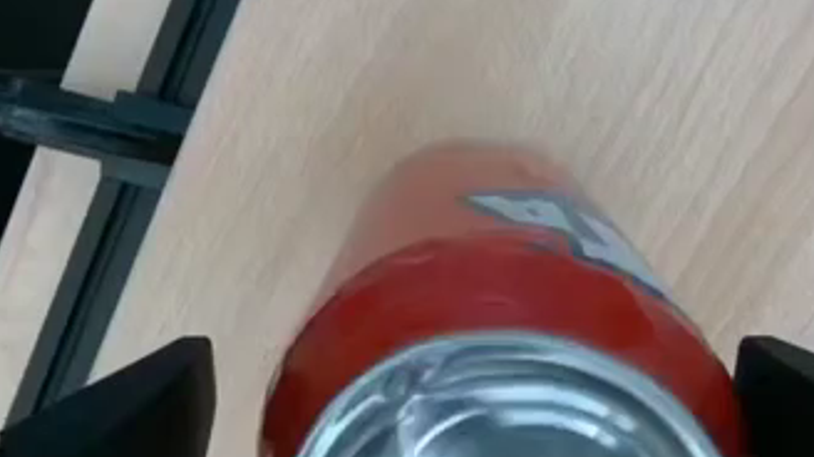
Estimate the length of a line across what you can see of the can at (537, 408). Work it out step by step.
True size ≈ 5.5 cm
Edge pixels: (264, 408), (735, 408)
Size in the image = 735 - 264 = 471 px
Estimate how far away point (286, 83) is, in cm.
19.1
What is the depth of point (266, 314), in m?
0.201
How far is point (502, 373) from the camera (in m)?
0.083
